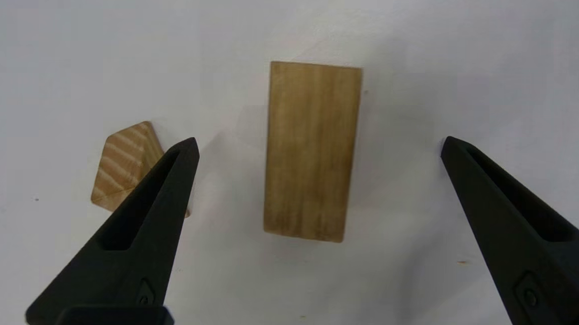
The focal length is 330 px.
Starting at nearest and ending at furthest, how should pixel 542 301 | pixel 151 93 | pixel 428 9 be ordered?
1. pixel 542 301
2. pixel 428 9
3. pixel 151 93

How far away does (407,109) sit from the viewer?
0.414 feet

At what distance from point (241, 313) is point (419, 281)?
90 millimetres

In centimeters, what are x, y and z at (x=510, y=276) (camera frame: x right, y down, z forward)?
(5.7, 2.9, 8.1)

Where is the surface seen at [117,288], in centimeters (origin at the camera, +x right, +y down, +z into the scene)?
(-3.4, 2.5, 6.6)

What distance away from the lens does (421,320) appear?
14.8 cm

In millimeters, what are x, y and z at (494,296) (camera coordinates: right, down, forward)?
(90, 59, 139)

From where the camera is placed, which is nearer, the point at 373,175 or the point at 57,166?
the point at 373,175

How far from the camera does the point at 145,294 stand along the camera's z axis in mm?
76

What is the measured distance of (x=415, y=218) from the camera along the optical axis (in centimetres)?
13.7

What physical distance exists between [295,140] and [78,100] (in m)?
0.113

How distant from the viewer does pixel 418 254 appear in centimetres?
14.1

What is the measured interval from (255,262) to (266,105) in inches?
2.96

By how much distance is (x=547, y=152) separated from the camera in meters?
0.120

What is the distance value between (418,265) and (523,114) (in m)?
0.075

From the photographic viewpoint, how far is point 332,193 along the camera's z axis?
4.26 inches

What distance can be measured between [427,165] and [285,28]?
0.259 feet

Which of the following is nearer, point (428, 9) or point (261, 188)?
point (428, 9)

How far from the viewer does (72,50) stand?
148 millimetres

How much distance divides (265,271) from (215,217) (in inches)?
1.40

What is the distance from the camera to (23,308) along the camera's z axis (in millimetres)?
195

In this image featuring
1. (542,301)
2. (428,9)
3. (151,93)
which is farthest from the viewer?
(151,93)

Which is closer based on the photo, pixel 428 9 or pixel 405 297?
pixel 428 9
